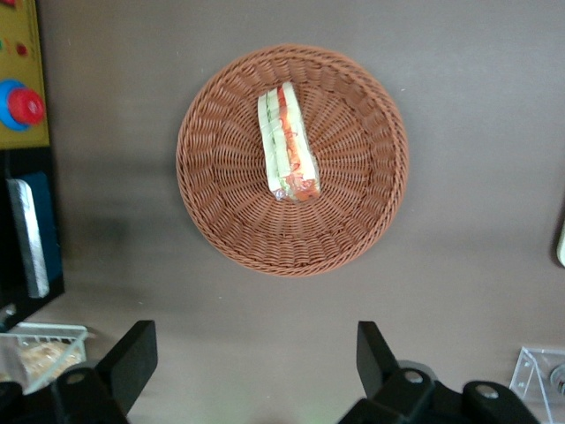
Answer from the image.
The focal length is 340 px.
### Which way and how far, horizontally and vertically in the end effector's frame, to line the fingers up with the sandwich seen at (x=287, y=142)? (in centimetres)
Move 1.6cm to the right and 9.7cm up.

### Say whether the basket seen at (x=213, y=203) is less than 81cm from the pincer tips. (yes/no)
yes

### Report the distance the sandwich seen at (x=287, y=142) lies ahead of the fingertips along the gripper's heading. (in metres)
0.236m or so.

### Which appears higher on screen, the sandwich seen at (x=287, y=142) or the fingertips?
In the 2D image, the sandwich seen at (x=287, y=142) appears higher than the fingertips.

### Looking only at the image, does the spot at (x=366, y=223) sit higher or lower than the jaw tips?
The spot at (x=366, y=223) is higher in the image.

